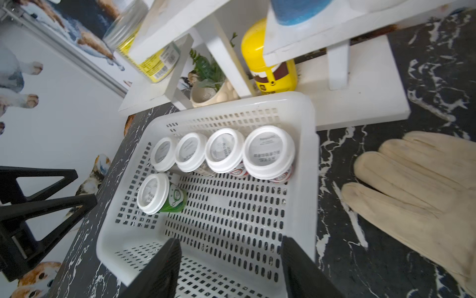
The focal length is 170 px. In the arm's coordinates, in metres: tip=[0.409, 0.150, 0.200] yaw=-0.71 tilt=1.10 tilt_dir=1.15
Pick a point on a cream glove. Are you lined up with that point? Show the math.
Cream glove: pixel (422, 168)
Spot straight below the gripper: (294, 256)
Offset right in the image ~ 0.162 m
Offset up in the image ~ 0.081 m
Image right, in the arm's axes = (cos(yaw), sin(yaw)) = (cos(-0.71), sin(-0.71)) = (0.758, -0.652)
Image up, in the arm's axes = (-sin(yaw), cos(yaw)) = (0.652, 0.758)
Move = offset right * image right + offset up * image up = 0.162 * (0.758, -0.652) + 0.081 * (0.652, 0.758) = (0.176, -0.044) m
Target = tip + move = (0.409, 0.150) + (0.176, -0.044) = (0.585, 0.106) m
Distance to move = sqrt(0.176**2 + (-0.044)**2) = 0.181 m
Lined up (within 0.02 m)? 0.181 >= 0.02, so no
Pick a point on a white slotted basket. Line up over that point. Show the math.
White slotted basket: pixel (233, 221)
Spot straight below the gripper: (294, 256)
Offset right in the image ~ -0.093 m
Offset up in the image ~ 0.049 m
Image right, in the arm's axes = (cos(yaw), sin(yaw)) = (cos(-0.71), sin(-0.71)) = (0.758, -0.652)
Image up, in the arm's axes = (-sin(yaw), cos(yaw)) = (0.652, 0.758)
Move = offset right * image right + offset up * image up = -0.093 * (0.758, -0.652) + 0.049 * (0.652, 0.758) = (-0.039, 0.098) m
Target = tip + move = (0.409, 0.150) + (-0.039, 0.098) = (0.370, 0.248) m
Distance to move = sqrt((-0.039)**2 + 0.098**2) = 0.105 m
Lined up before moving (within 0.02 m)? 0.105 >= 0.02, so no
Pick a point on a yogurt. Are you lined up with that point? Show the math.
Yogurt: pixel (268, 147)
Spot straight below the gripper: (294, 256)
Offset right in the image ~ 0.002 m
Offset up in the image ~ 0.119 m
Image right, in the arm's axes = (cos(yaw), sin(yaw)) = (cos(-0.71), sin(-0.71)) = (0.758, -0.652)
Image up, in the arm's axes = (-sin(yaw), cos(yaw)) = (0.652, 0.758)
Move = offset right * image right + offset up * image up = 0.002 * (0.758, -0.652) + 0.119 * (0.652, 0.758) = (0.079, 0.089) m
Target = tip + move = (0.409, 0.150) + (0.079, 0.089) = (0.488, 0.239) m
Distance to move = sqrt(0.079**2 + 0.089**2) = 0.119 m
Lined up (within 0.02 m)? 0.119 >= 0.02, so no
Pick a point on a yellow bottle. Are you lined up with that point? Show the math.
Yellow bottle: pixel (275, 79)
Spot straight below the gripper: (294, 256)
Offset right in the image ~ 0.029 m (as if seen from straight overhead; perspective puts the point's pixel left of the landing spot)
Offset up in the image ~ 0.240 m
Image right, in the arm's axes = (cos(yaw), sin(yaw)) = (cos(-0.71), sin(-0.71)) = (0.758, -0.652)
Image up, in the arm's axes = (-sin(yaw), cos(yaw)) = (0.652, 0.758)
Move = offset right * image right + offset up * image up = 0.029 * (0.758, -0.652) + 0.240 * (0.652, 0.758) = (0.178, 0.163) m
Target = tip + move = (0.409, 0.150) + (0.178, 0.163) = (0.587, 0.313) m
Distance to move = sqrt(0.178**2 + 0.163**2) = 0.241 m
Lined up (within 0.02 m)? 0.241 >= 0.02, so no
